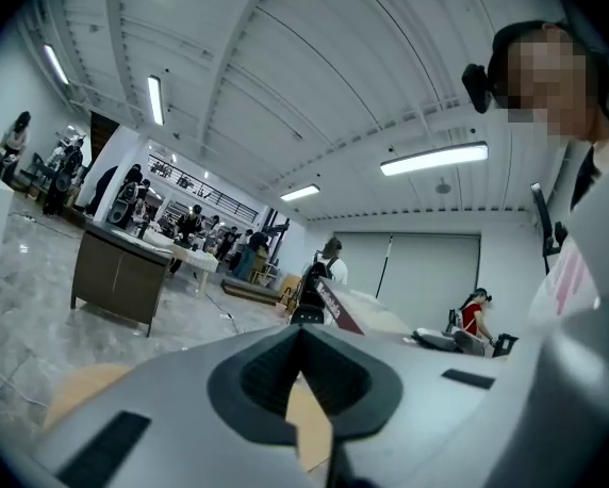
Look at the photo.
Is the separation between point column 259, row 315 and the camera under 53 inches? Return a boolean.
False

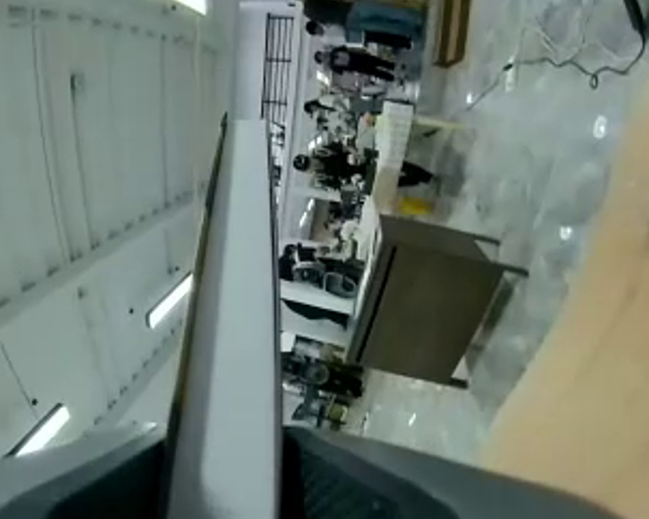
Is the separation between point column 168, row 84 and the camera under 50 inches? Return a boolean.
False

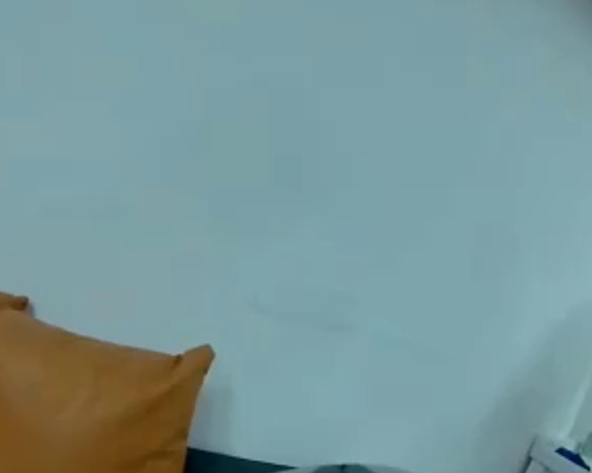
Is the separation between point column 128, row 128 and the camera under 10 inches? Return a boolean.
False

